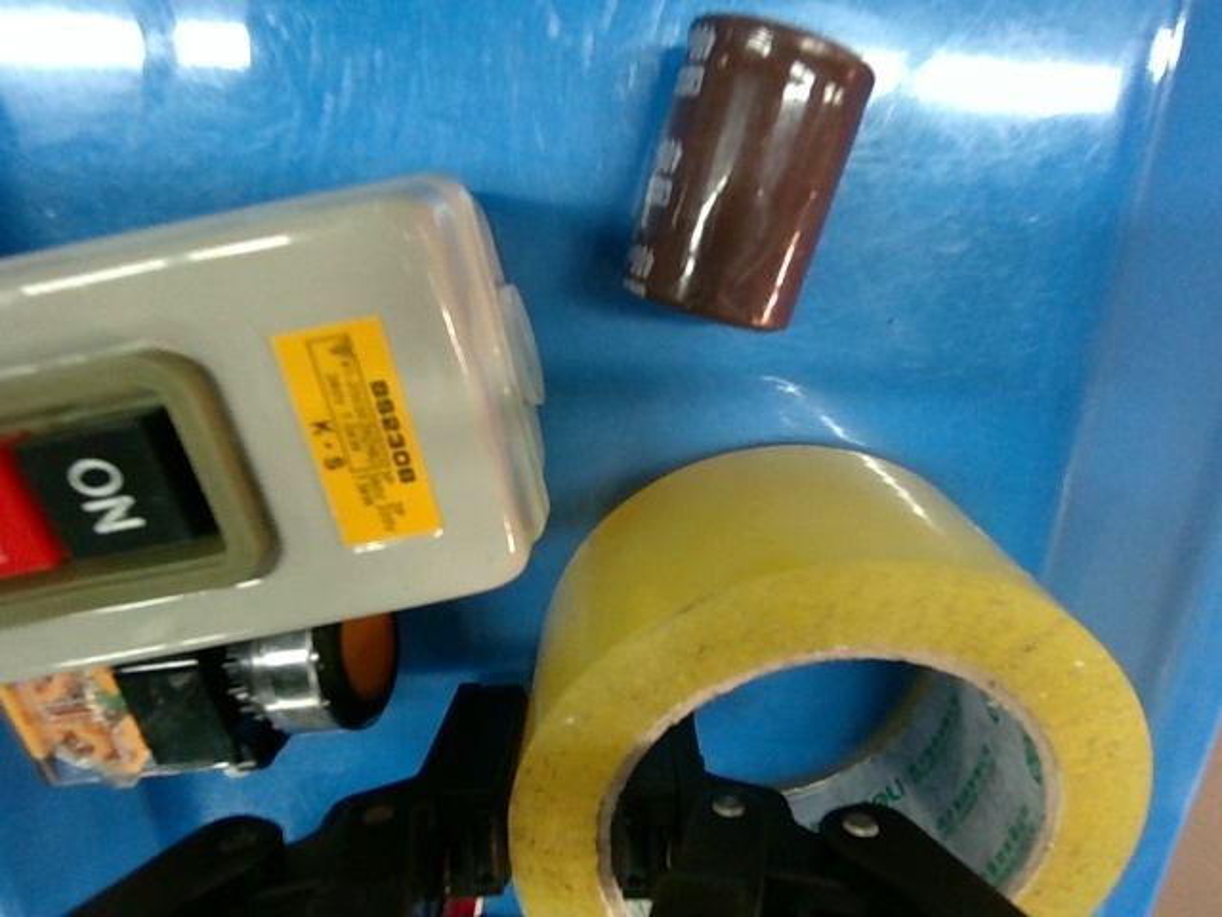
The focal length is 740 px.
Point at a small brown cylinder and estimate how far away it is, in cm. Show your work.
Position in the image: (743, 172)
Edge pixels: (658, 147), (833, 196)
Apparent size = √((833 - 658)² + (196 - 147)²) = 182 px
Actual size ≈ 2.9 cm
Depth = focal length × actual size / apparent size = 740 × 2.9 / 182 = 11.8 cm
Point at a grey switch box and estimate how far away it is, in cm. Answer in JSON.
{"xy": [249, 411], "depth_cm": 9.5}
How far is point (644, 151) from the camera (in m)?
0.132
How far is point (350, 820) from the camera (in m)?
0.103
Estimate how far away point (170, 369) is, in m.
0.091
